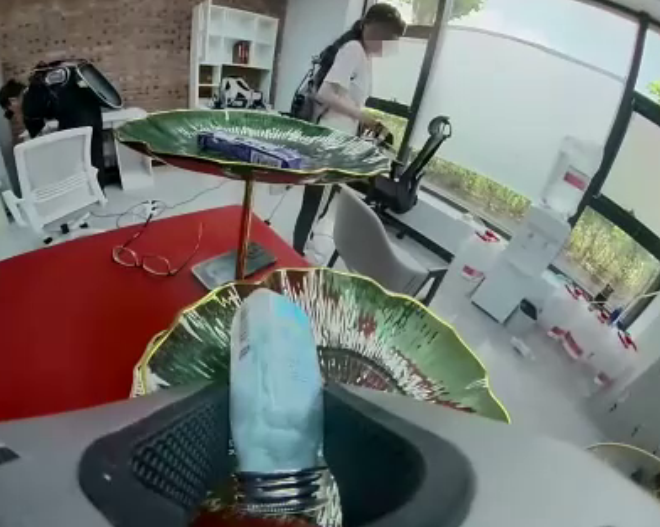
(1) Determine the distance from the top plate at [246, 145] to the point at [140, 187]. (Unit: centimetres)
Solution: 283.6 cm
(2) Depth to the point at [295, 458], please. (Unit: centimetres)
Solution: 8.0 cm
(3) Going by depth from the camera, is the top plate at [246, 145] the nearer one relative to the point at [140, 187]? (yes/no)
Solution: Yes
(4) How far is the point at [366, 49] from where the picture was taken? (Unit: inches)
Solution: 40.5 in
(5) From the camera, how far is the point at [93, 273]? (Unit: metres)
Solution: 0.323 m
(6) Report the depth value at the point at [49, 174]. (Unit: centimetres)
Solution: 82.9 cm
